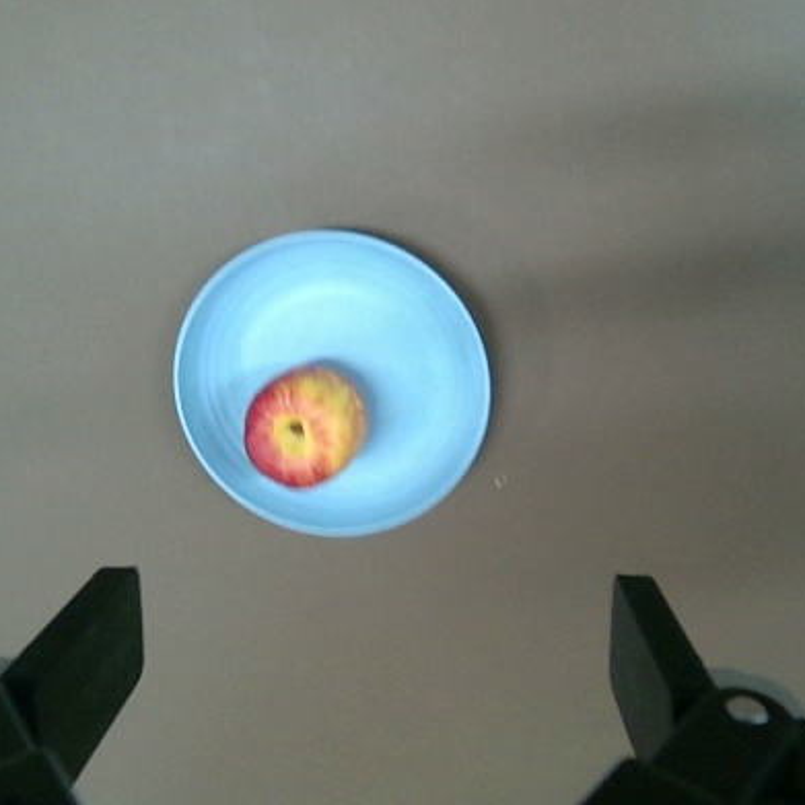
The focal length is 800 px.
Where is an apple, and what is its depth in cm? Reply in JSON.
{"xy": [305, 425], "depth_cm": 46.4}
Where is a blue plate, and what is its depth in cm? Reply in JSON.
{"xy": [346, 301], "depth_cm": 50.7}
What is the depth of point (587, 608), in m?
0.552
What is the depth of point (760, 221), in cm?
48.5
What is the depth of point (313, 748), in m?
0.593
